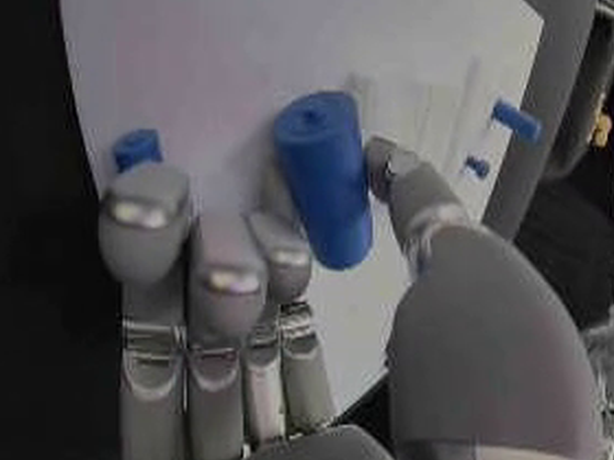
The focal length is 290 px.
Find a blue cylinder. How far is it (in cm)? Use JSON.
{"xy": [316, 139], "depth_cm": 10.0}
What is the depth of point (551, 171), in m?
1.10
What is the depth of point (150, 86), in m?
0.08
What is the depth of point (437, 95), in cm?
16.9
